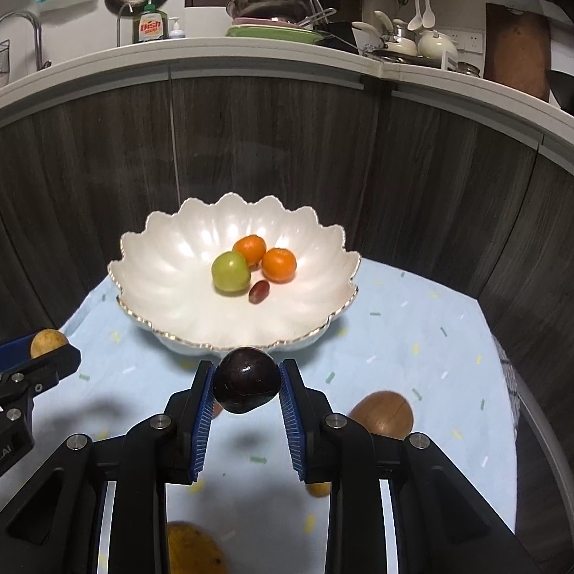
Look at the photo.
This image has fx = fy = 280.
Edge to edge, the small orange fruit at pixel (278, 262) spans 43 millimeters.
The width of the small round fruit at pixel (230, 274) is 42 millimeters.
